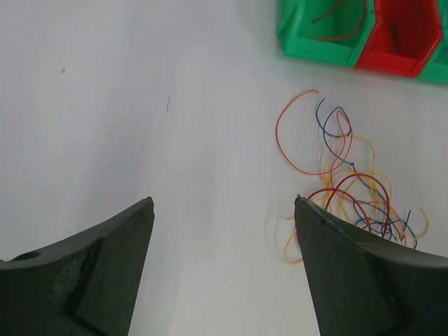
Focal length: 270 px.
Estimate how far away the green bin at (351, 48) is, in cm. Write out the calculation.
Actual size ≈ 13.4 cm
Opposite edges: (278, 33), (369, 33)
Apparent size = 369 - 278 = 91 px
Distance from the camera = focal length × actual size / apparent size = 270 × 13.4 / 91 = 39.8 cm
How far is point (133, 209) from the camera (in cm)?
12.4
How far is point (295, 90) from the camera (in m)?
0.42
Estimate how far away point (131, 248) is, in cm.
11.3
